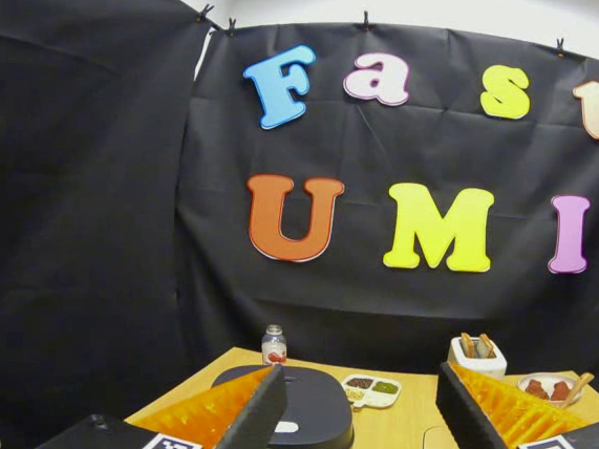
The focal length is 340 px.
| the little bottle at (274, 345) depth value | 74.0 centimeters |
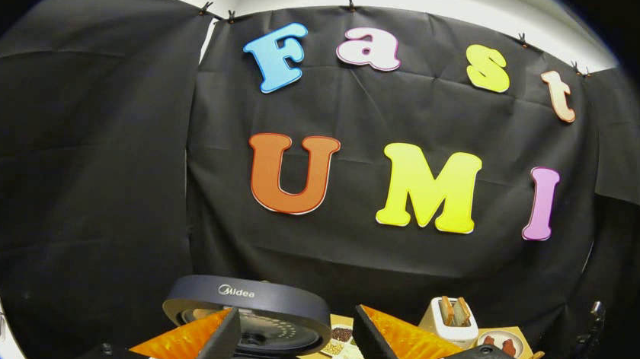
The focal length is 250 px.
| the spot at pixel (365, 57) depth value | 75.4 centimeters |
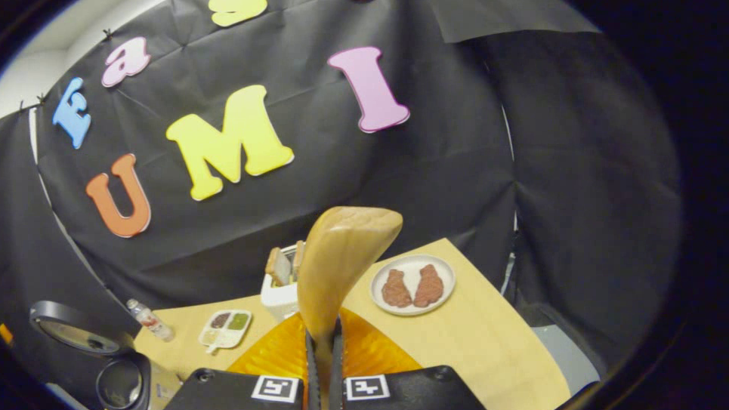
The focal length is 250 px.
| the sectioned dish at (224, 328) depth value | 49.3 centimeters |
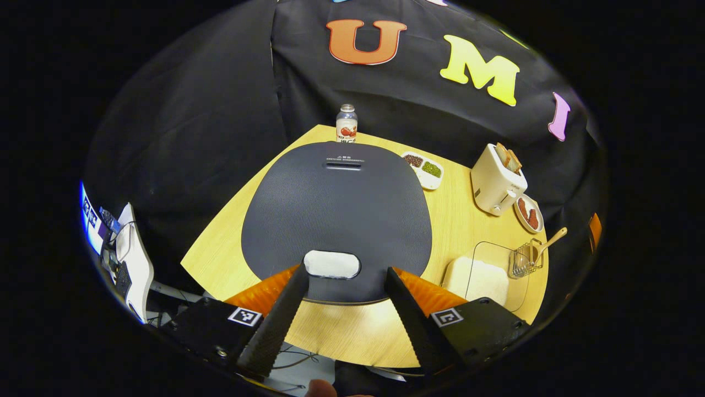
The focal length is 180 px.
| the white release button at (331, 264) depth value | 14.7 centimeters |
